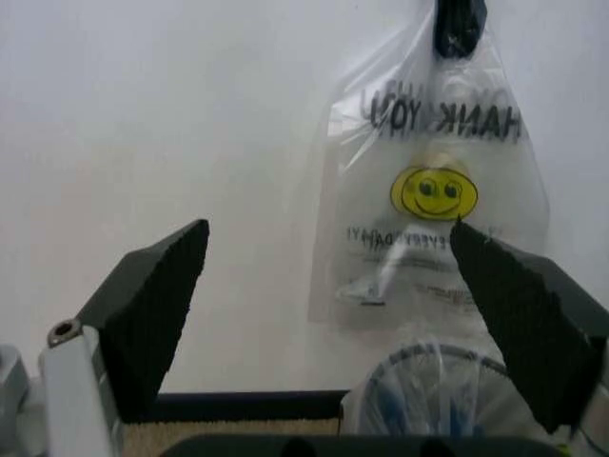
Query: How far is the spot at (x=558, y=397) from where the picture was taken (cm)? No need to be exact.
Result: 8 cm.
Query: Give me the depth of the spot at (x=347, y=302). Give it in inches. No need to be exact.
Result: 19 in.
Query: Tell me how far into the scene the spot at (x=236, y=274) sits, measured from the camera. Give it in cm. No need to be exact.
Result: 51 cm.
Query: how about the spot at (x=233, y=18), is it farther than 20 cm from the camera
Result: Yes.
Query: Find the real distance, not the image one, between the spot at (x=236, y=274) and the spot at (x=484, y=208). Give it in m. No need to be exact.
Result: 0.39 m.
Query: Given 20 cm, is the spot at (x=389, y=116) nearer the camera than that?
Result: No.
